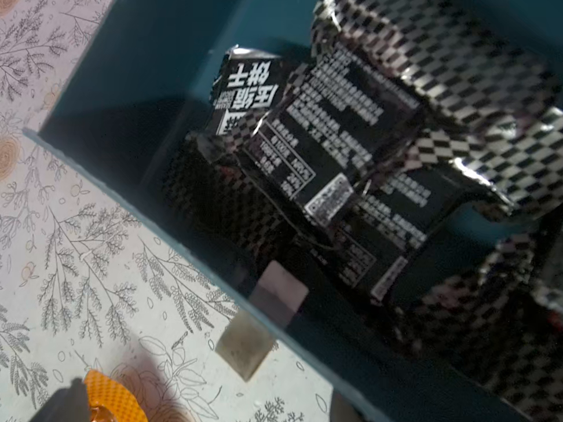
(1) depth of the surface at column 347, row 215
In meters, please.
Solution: Roughly 0.128m
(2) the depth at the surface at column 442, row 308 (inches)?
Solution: Roughly 4.9in
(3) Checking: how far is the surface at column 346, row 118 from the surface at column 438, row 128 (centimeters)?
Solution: Roughly 2.5cm
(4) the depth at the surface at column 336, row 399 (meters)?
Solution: Roughly 0.100m
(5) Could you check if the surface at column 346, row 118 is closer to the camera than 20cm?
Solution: Yes
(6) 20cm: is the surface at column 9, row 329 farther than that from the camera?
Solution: Yes
